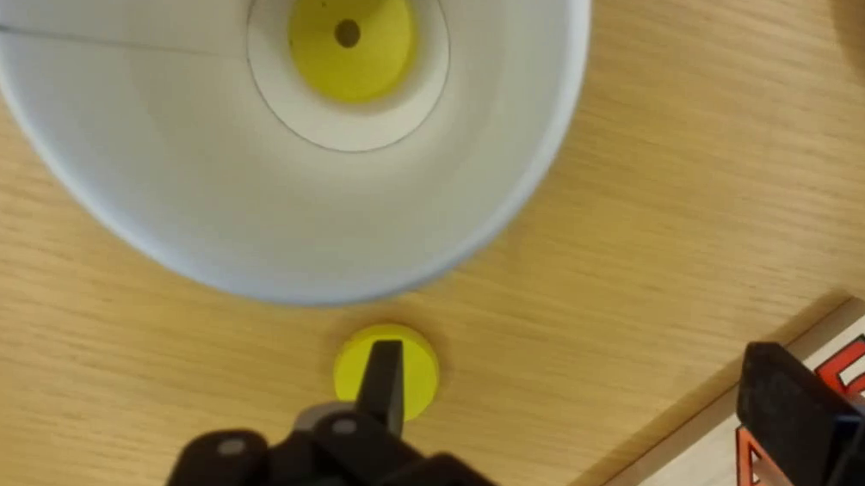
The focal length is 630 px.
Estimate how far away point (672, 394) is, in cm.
23.9
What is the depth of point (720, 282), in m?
0.228
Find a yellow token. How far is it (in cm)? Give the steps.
Location: (351, 24)
Edges: (289, 33), (417, 33)
Apparent span = 417 − 289 = 128 px
Real span ≈ 3.8 cm
Depth = focal length × real span / apparent span = 630 × 3.8 / 128 = 18.7 cm
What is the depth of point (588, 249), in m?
0.220
